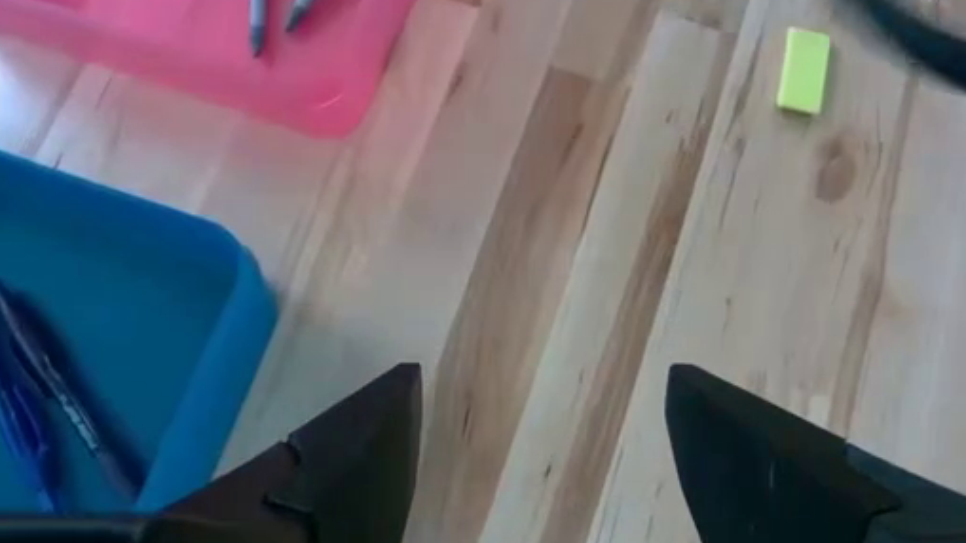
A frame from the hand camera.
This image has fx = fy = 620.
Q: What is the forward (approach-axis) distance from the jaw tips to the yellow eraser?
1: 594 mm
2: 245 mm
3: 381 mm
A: 2
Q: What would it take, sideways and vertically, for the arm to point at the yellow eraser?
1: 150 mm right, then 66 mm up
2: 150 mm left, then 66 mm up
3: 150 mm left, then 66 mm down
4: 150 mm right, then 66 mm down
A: 1
